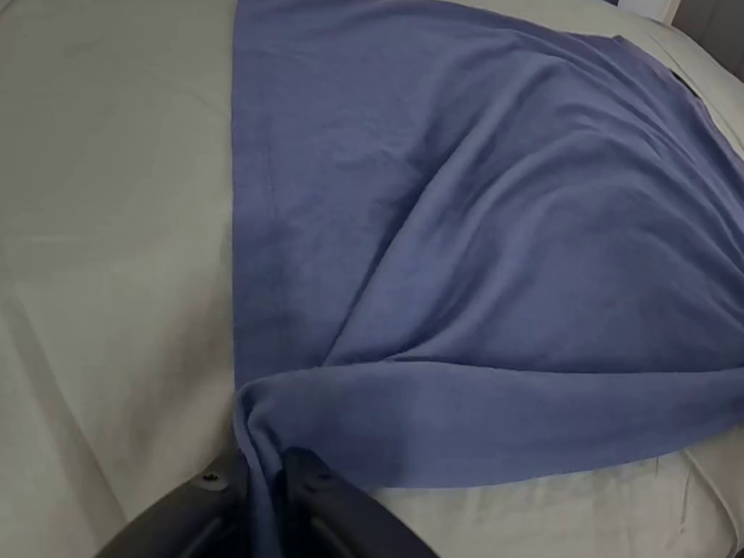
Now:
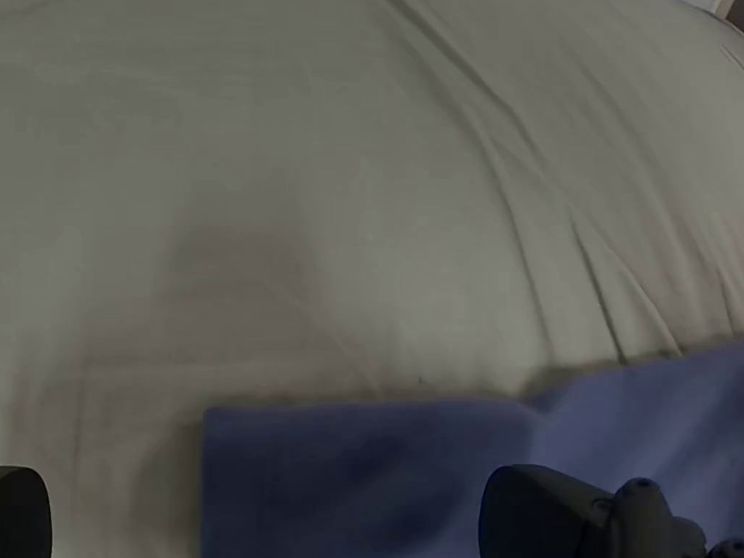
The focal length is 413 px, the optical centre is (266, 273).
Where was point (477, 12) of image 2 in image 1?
out of view
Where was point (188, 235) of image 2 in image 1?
[240, 29]
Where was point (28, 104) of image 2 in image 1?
[160, 2]
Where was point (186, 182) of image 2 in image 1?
[239, 20]
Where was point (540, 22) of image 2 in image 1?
out of view
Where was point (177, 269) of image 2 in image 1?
[236, 34]
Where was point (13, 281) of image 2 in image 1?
[168, 37]
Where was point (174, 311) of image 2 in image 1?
[235, 41]
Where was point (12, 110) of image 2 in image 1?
[152, 3]
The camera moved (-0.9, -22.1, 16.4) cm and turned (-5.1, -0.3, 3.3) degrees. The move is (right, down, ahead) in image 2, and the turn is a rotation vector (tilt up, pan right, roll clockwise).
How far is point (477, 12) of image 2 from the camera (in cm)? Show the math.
Match in image 1: out of view, so can't triangulate
Depth by eye: about 21.8 cm
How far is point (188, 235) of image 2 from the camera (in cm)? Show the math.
Match in image 1: (240, 29)
Lens distortion: too large to triangulate
Depth by eye: about 12.8 cm
